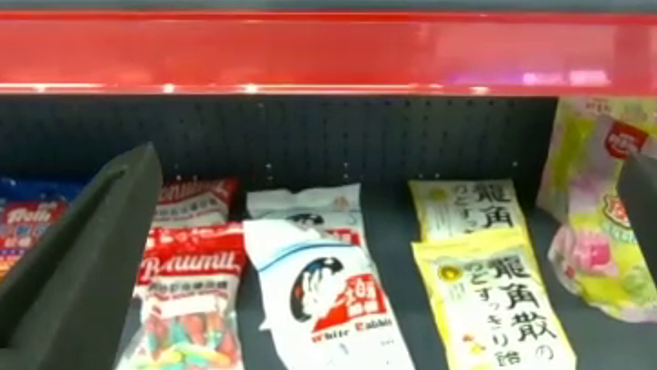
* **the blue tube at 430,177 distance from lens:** Not in this picture.
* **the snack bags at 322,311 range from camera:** 0.571 m.
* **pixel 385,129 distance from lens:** 0.680 m.
